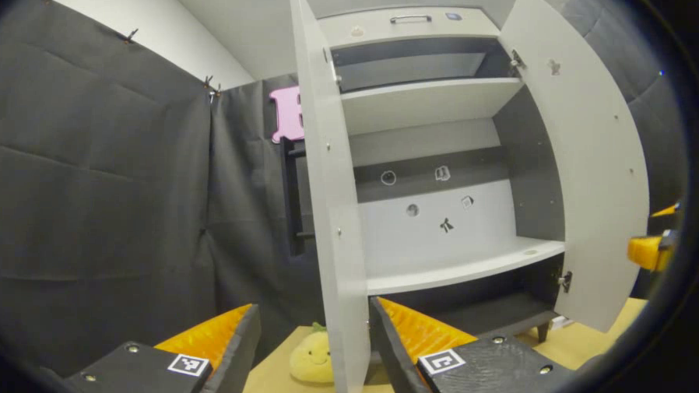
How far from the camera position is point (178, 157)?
86.3 cm

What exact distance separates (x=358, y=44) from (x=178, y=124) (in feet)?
2.927

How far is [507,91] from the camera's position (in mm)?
505

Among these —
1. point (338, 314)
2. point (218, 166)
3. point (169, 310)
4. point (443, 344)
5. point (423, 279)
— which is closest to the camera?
point (443, 344)

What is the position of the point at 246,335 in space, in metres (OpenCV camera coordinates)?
(-0.053, 0.090, 0.110)

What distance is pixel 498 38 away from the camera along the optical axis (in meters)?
0.466

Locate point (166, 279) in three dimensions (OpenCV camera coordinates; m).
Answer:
(-0.660, 0.374, 0.698)

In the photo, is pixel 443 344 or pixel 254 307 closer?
pixel 443 344

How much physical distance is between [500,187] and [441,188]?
0.200 meters

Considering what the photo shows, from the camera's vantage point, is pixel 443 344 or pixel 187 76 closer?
pixel 443 344

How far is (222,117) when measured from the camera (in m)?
0.988

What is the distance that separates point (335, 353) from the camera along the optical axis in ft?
0.668

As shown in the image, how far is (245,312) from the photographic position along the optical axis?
132 millimetres

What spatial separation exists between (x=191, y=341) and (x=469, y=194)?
76.0 cm

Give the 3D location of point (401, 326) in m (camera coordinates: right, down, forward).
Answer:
(0.032, 0.084, 0.123)

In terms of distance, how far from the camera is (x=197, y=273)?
2.756 ft

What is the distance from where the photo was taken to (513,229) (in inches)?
25.87

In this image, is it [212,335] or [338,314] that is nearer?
[212,335]

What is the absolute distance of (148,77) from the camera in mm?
714

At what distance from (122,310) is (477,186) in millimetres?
1239

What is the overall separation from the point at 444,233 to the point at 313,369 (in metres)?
0.603

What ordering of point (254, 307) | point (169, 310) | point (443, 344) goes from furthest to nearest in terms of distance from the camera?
point (169, 310) → point (254, 307) → point (443, 344)

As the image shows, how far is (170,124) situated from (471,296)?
1.406 m
